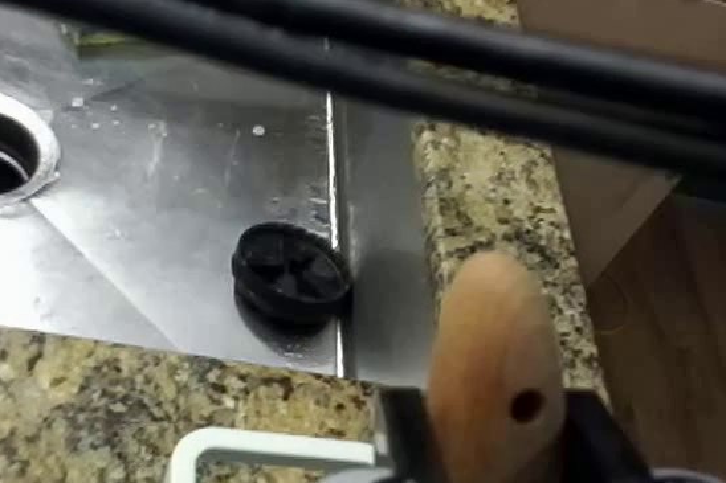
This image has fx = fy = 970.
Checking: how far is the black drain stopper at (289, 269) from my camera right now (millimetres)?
680
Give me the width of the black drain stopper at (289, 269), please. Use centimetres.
8.6
